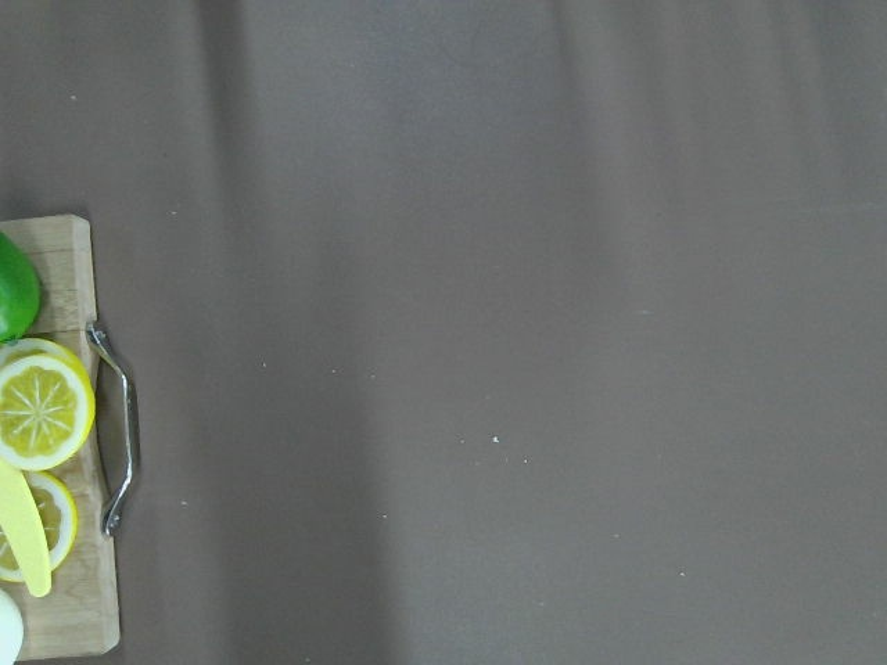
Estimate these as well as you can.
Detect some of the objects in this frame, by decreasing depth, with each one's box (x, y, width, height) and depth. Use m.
wooden cutting board: [0, 215, 119, 444], 0.339 m
yellow lemon slice: [0, 472, 78, 110], 0.339 m
yellow lemon slice: [0, 338, 87, 39], 0.338 m
yellow knife: [0, 460, 51, 137], 0.334 m
yellow lemon slice: [0, 353, 94, 118], 0.330 m
white round object: [0, 589, 24, 76], 0.327 m
green lime: [0, 233, 40, 109], 0.321 m

